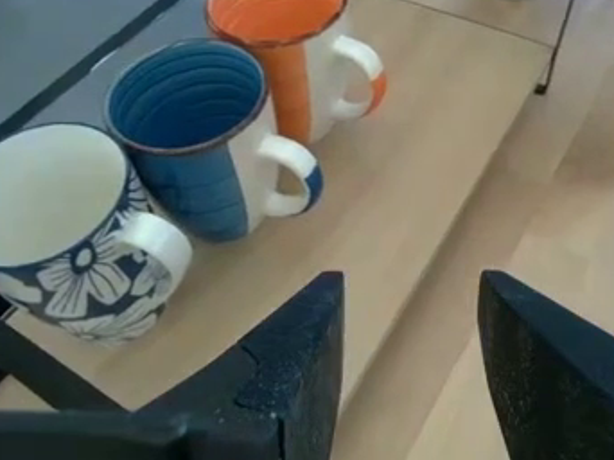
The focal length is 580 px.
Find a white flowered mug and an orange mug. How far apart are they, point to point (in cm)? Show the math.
White flowered mug: pixel (52, 229), depth ≈ 27.5 cm
Orange mug: pixel (275, 4), depth ≈ 37.9 cm
Difference in the image plane ≈ 16.7 cm
Depth difference = 37.9 - 27.5 = 10.4 cm
Total distance = √(difference in the image plane² + depth difference²) = √(16.7² + 10.4²) = 19.7 cm
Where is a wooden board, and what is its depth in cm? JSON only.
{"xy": [404, 159], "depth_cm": 40.7}
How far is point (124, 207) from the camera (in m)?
0.263
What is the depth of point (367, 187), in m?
0.393
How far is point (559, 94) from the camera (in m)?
0.503
